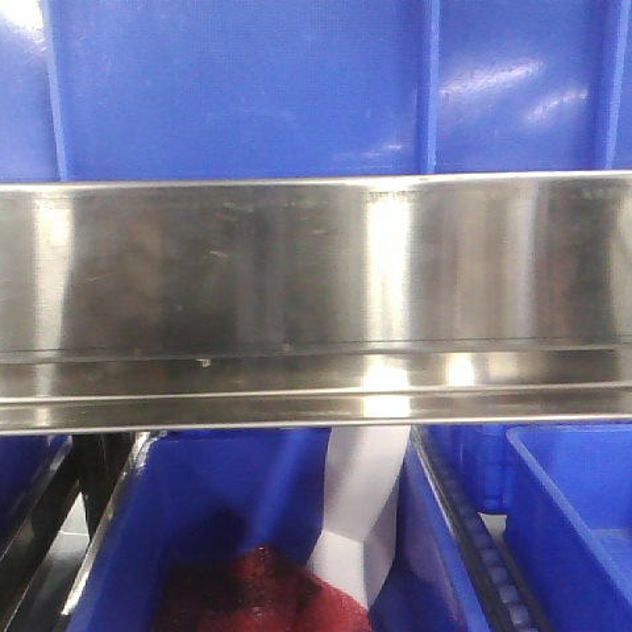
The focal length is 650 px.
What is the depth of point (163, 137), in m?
0.246
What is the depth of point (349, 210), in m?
0.240
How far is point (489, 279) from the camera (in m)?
0.248
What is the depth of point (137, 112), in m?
0.243
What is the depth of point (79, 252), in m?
0.241
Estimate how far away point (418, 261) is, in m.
0.245
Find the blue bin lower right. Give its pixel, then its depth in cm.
(606, 519), 91.3 cm
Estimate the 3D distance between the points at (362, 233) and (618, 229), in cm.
9.7
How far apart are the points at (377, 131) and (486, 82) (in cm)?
4.5
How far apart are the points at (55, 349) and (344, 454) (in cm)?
64.1
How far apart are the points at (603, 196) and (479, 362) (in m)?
0.087
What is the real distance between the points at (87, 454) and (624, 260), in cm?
113.4
